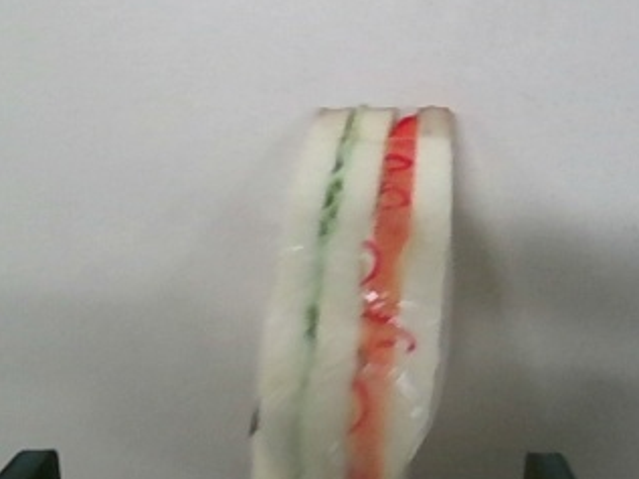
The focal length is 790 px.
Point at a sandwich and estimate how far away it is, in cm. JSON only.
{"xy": [354, 344], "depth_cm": 21.1}
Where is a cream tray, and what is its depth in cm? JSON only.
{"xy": [67, 122], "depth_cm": 28.5}
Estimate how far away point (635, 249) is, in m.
0.27
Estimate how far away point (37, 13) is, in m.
0.28
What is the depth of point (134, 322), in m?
0.30
